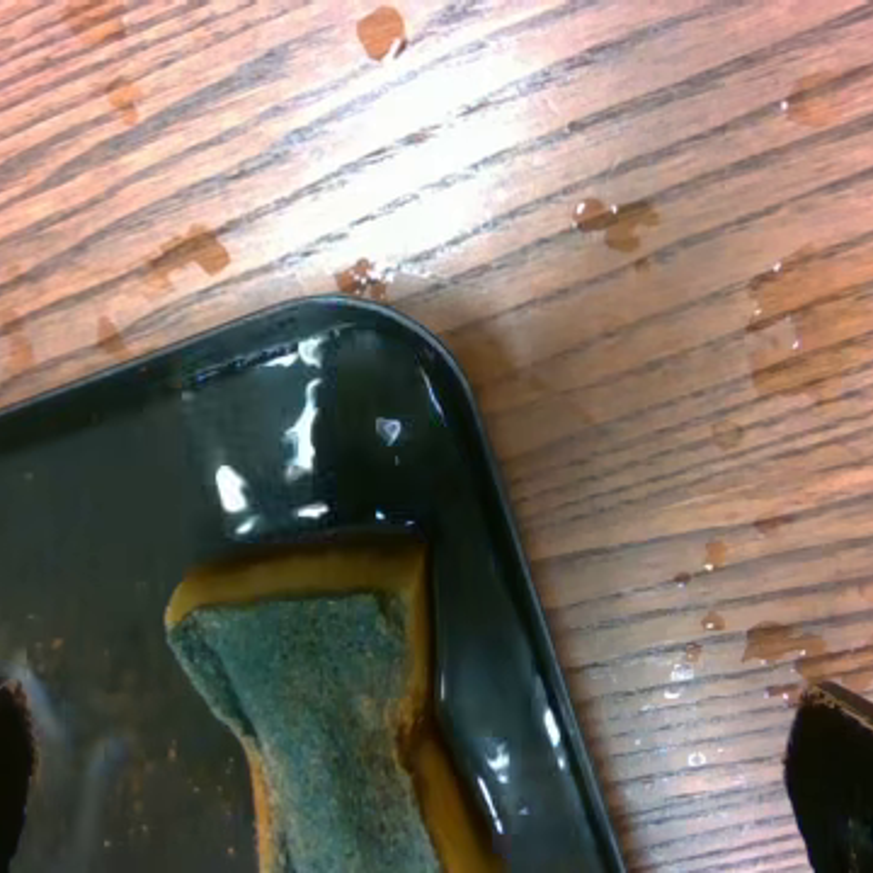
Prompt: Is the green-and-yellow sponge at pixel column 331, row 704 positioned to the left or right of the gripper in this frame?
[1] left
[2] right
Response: [1]

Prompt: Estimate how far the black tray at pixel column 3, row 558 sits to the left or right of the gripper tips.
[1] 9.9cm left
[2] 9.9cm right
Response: [1]

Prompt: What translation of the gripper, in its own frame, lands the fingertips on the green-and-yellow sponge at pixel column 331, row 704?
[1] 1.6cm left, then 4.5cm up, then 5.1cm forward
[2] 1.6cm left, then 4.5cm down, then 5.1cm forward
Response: [2]

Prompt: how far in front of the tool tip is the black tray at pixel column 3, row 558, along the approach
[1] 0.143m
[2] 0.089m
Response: [2]

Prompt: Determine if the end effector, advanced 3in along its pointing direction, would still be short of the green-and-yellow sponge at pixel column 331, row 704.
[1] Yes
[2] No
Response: [2]

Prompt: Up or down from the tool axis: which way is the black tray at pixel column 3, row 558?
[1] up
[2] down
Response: [2]

